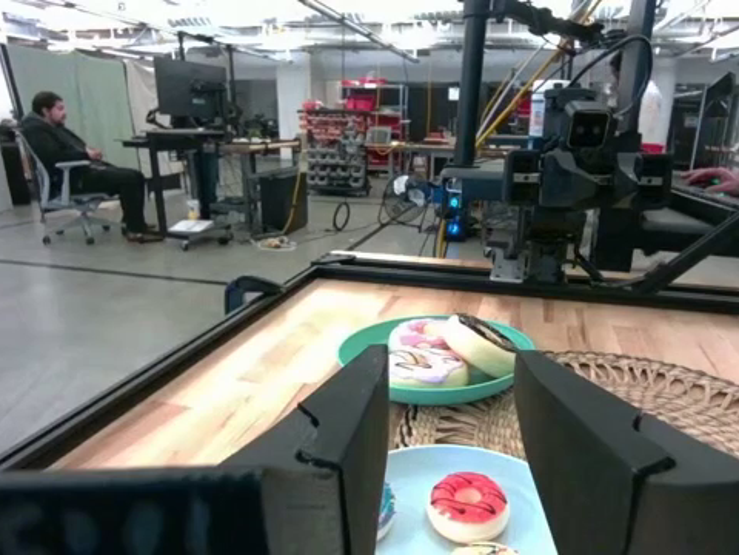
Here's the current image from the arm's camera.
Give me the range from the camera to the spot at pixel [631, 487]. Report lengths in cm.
6.0cm
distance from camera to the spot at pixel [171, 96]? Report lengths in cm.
355.6cm
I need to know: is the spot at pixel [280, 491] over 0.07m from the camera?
Nope
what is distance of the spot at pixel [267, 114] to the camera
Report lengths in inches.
185.0in
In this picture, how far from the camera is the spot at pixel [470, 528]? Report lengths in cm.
25.1cm
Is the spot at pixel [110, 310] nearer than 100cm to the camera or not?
Nope
